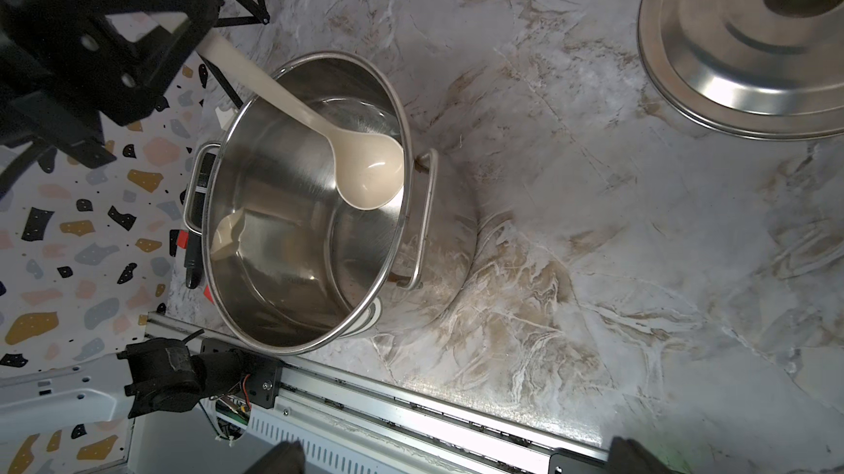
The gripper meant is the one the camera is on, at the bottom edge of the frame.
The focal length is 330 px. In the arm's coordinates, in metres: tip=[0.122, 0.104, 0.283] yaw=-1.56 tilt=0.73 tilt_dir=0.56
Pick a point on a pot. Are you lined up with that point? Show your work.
Pot: at (318, 269)
Where the gripper would land, going straight down: (570, 361)
Error right in the image ~ -0.328 m
Error up in the image ~ 0.102 m
Image right, in the arm's axes = (cos(yaw), sin(yaw)) = (cos(-1.56), sin(-1.56)) = (0.011, -1.000)
Image up, in the arm's axes = (-sin(yaw), cos(yaw)) = (1.000, 0.011)
Move = error right * image right + error up * image up = -0.328 * (0.011, -1.000) + 0.102 * (1.000, 0.011) = (0.098, 0.329) m
New position = tip + move = (0.122, 0.104) + (0.098, 0.329) = (0.220, 0.433) m
Distance to move = sqrt(0.098**2 + 0.329**2) = 0.343 m
Lined up (within 0.02 m)? 0.343 >= 0.02, so no
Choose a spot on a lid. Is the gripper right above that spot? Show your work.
Lid: at (774, 59)
Where the gripper would land, going straight down: (570, 361)
Error right in the image ~ 0.182 m
Error up in the image ~ 0.252 m
Image right, in the arm's axes = (cos(yaw), sin(yaw)) = (cos(-1.56), sin(-1.56)) = (0.011, -1.000)
Image up, in the arm's axes = (-sin(yaw), cos(yaw)) = (1.000, 0.011)
Move = error right * image right + error up * image up = 0.182 * (0.011, -1.000) + 0.252 * (1.000, 0.011) = (0.254, -0.179) m
New position = tip + move = (0.122, 0.104) + (0.254, -0.179) = (0.376, -0.075) m
Distance to move = sqrt(0.254**2 + (-0.179)**2) = 0.311 m
Lined up (within 0.02 m)? 0.311 >= 0.02, so no
